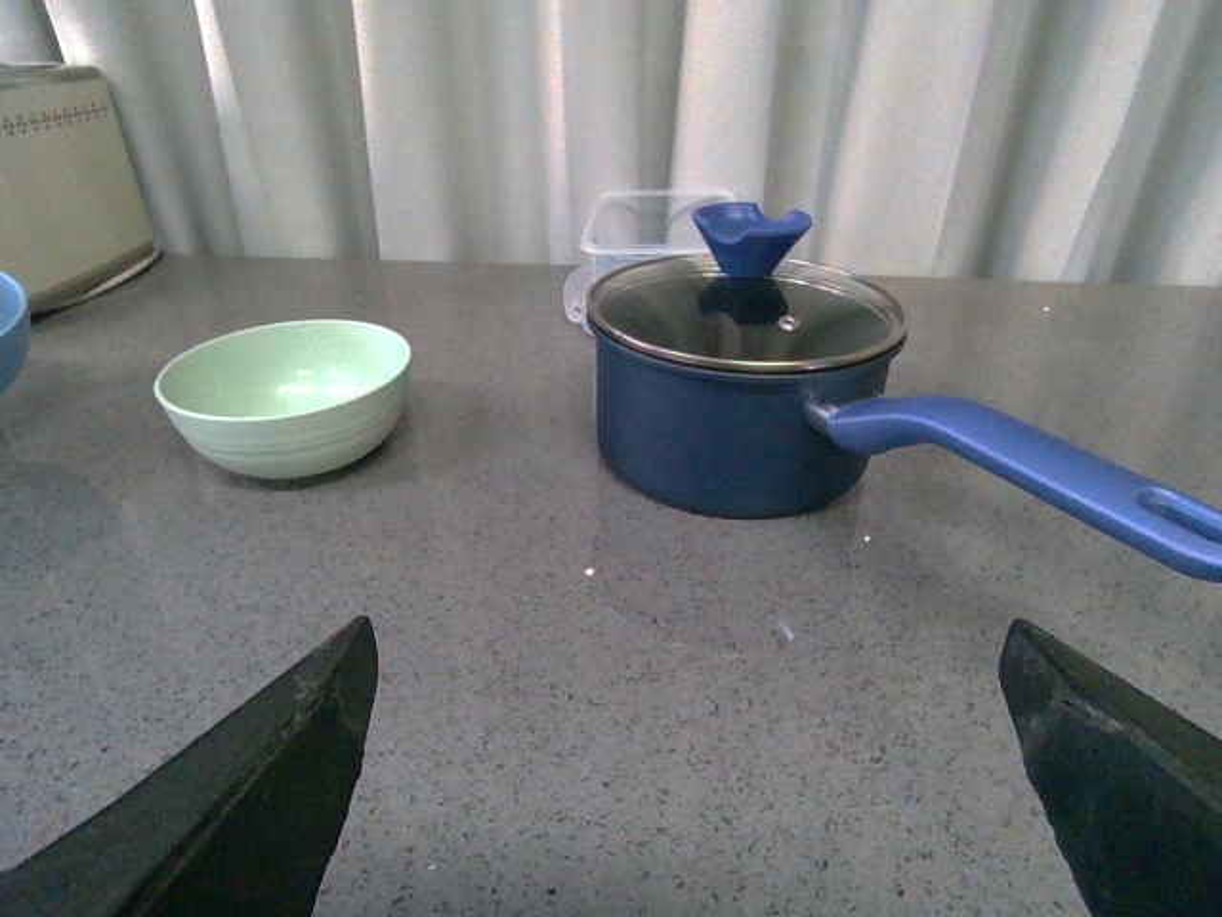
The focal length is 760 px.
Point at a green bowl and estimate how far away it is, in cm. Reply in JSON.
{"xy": [283, 396], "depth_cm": 47.3}
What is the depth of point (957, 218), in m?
0.74
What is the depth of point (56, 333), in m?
0.61
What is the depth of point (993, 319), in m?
0.65
